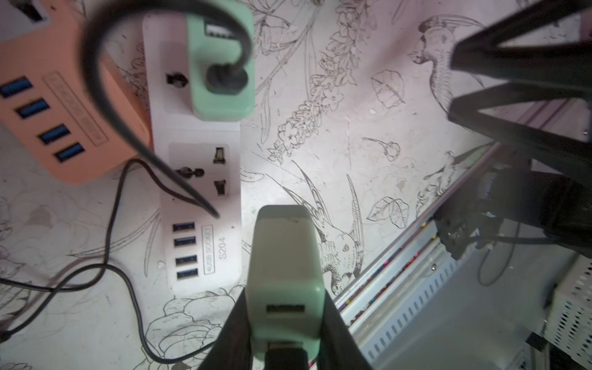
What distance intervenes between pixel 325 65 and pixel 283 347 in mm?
185

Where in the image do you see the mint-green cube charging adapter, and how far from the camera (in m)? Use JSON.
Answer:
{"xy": [285, 250], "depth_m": 0.072}

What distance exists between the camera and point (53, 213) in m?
0.130

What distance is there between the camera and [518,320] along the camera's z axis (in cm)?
43.9

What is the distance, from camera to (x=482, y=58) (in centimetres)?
9.6

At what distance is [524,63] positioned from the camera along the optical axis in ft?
0.273

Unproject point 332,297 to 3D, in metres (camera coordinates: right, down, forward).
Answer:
(0.052, 0.124, 0.236)

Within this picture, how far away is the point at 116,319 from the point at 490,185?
1.395 feet

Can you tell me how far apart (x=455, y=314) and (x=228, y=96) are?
45.8cm

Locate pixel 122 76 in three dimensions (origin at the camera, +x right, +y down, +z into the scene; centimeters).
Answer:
(-10.0, -6.0, 12.6)

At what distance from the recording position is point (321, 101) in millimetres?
183

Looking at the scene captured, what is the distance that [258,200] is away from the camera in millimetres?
179

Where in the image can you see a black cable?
[94, 73]

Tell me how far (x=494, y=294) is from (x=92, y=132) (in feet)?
1.929

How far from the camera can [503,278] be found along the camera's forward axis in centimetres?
37.4

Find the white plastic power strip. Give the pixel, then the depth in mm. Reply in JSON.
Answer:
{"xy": [228, 256], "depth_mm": 149}

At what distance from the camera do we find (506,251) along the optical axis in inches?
13.99

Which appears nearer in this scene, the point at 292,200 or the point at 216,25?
the point at 216,25

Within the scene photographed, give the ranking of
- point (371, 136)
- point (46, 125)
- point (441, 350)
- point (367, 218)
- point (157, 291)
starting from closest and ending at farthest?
point (46, 125) < point (157, 291) < point (371, 136) < point (367, 218) < point (441, 350)

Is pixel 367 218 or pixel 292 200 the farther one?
pixel 367 218
